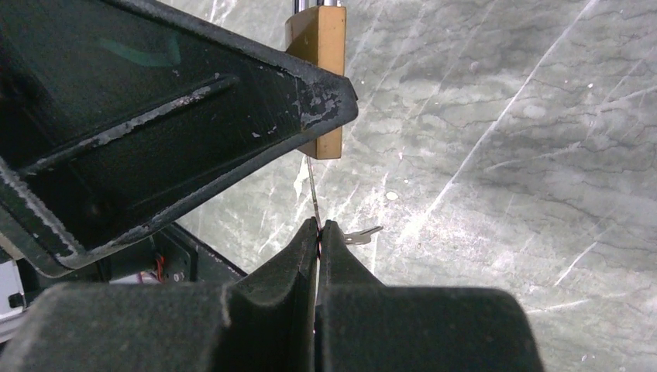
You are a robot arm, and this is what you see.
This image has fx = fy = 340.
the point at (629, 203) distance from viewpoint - 0.157 metres
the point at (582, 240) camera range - 0.170 metres
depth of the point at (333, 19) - 0.095 metres
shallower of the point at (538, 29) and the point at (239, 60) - the point at (239, 60)
